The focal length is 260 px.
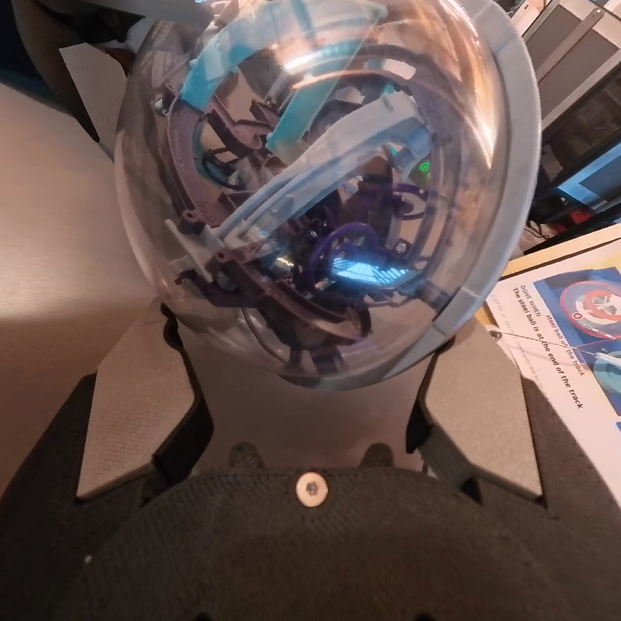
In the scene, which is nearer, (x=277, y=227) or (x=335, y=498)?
(x=335, y=498)

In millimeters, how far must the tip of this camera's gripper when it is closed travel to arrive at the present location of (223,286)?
71

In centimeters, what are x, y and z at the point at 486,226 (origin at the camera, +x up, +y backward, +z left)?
(2.4, -7.4, -5.0)

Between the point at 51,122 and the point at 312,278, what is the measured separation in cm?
27.4

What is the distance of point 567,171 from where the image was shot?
465 mm

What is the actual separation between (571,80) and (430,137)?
2.567 ft

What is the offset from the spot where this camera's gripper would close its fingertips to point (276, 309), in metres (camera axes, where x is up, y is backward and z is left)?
(-0.014, 0.065, 0.011)

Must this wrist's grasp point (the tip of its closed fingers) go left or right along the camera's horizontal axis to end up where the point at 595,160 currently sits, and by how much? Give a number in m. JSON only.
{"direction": "right", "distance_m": 0.476}

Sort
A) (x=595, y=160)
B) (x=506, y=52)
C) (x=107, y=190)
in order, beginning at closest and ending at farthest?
(x=506, y=52), (x=107, y=190), (x=595, y=160)

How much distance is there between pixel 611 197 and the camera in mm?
481

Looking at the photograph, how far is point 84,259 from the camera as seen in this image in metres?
0.17

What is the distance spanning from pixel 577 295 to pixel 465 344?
9.59 inches

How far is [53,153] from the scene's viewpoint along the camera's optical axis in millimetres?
195

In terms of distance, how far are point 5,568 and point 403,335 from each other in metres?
0.10

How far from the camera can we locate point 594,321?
0.23 meters

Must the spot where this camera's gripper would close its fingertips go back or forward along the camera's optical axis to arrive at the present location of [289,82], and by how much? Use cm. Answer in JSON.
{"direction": "back", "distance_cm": 7.6}

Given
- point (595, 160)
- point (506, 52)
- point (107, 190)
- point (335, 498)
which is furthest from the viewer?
point (595, 160)

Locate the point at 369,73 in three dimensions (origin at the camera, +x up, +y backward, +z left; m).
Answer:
(0.067, -0.073, -0.017)

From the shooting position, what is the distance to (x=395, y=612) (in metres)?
0.04

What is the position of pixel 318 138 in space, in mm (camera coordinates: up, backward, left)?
(50, -76, -2)

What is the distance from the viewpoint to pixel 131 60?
0.14 metres

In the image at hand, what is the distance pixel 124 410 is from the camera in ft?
0.22

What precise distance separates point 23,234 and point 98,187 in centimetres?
6.0

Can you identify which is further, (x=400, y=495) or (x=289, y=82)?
(x=289, y=82)

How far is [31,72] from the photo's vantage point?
20.8 cm

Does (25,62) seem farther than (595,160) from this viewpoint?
No
